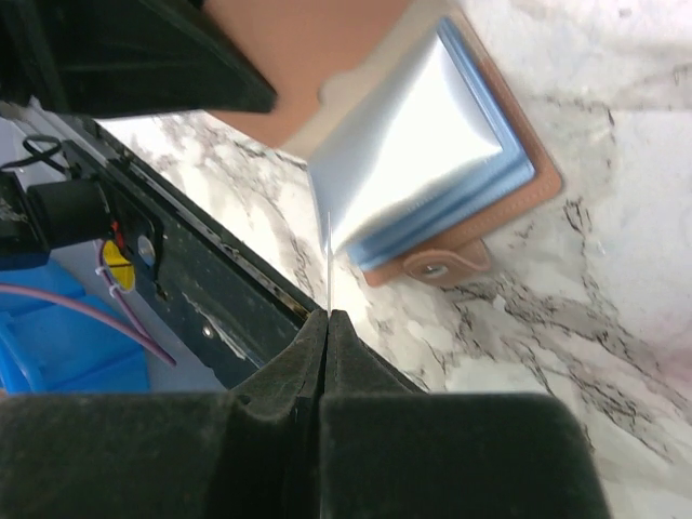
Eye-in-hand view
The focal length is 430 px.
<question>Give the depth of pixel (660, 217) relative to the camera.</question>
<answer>Around 0.142 m.</answer>
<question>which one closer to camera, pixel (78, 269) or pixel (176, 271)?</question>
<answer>Pixel (176, 271).</answer>
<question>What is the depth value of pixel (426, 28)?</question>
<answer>Around 0.171 m.</answer>
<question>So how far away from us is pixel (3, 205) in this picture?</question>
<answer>Around 0.345 m.</answer>
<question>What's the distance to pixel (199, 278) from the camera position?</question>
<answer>Around 0.365 m.</answer>
